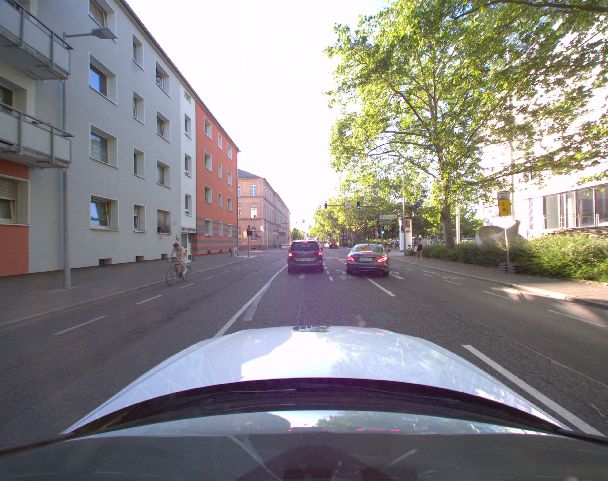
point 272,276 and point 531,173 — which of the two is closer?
point 272,276

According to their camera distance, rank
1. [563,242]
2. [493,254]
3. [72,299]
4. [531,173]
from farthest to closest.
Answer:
1. [531,173]
2. [493,254]
3. [563,242]
4. [72,299]

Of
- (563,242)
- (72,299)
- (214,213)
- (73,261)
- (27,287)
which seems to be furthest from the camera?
(214,213)

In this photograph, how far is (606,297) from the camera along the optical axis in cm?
569

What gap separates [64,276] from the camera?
26.2ft

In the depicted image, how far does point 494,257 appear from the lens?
36.0 ft

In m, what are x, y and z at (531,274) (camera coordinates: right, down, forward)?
(8.83, 1.38, 8.99)

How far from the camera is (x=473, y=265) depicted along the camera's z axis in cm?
1238

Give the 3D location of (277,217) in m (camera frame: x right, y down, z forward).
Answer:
(-7.99, -5.62, 59.97)

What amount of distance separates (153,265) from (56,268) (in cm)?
491

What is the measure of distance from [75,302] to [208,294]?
11.0 ft

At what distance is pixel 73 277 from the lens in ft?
26.7

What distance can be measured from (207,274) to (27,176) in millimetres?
6786

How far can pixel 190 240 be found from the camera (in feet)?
55.6

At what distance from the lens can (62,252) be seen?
25.5ft

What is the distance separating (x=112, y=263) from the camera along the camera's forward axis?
9744mm

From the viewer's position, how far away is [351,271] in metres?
10.4

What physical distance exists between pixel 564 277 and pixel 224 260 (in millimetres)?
19616

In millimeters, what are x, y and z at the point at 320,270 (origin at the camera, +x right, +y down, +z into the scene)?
(594, 1514, 11141)

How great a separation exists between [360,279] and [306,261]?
2.75 meters

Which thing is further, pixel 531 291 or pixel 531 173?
pixel 531 173

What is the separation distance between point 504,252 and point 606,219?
776 inches

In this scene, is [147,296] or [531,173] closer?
[147,296]
